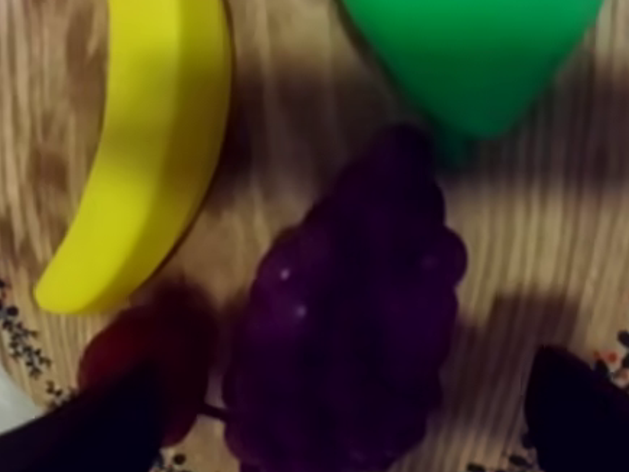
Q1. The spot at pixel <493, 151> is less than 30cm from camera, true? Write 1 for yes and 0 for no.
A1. 1

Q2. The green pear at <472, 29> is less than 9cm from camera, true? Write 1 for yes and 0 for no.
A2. 0

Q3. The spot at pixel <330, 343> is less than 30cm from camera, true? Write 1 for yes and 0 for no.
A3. 1

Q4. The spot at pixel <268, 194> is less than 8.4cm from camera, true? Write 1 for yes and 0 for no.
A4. 0

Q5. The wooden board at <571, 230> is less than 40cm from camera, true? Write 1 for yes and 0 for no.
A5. 1

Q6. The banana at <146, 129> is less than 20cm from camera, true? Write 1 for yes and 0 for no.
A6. 1

